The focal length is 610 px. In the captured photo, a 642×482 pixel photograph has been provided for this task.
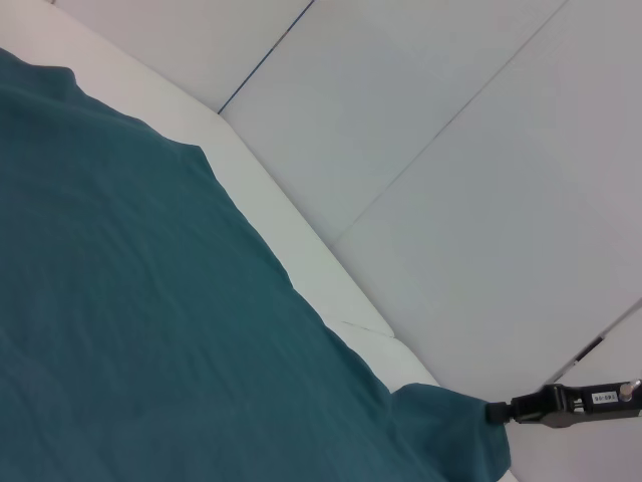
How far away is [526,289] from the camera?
0.827 metres

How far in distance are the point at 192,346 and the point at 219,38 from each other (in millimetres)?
771

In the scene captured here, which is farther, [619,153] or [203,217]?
[619,153]

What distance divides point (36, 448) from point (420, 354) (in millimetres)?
684

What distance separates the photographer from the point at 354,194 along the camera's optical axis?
1.001 metres

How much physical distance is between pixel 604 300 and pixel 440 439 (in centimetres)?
31.4

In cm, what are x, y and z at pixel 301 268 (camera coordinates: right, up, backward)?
(-1.6, -3.0, -78.9)

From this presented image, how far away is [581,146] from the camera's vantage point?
0.821 m

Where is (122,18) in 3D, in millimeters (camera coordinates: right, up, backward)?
(-289, 343, -933)

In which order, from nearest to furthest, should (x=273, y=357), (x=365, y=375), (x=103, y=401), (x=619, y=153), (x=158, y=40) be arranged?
(x=103, y=401) → (x=273, y=357) → (x=365, y=375) → (x=619, y=153) → (x=158, y=40)

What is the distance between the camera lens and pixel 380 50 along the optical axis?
1.018 meters

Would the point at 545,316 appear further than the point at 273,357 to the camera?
Yes

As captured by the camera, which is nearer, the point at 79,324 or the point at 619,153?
the point at 79,324

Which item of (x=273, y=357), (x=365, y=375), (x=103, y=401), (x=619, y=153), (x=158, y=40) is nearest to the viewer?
(x=103, y=401)

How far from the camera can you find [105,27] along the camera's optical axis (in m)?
0.927

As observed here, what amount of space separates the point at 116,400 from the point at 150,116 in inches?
22.02

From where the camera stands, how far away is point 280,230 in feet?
2.815

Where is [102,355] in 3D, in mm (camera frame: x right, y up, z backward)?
(-117, -62, -342)

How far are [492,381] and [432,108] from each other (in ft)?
1.366

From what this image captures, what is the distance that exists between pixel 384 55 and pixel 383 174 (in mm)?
202

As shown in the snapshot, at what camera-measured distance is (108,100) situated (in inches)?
28.49

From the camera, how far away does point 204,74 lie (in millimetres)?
1094

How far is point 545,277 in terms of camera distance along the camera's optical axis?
81.7cm
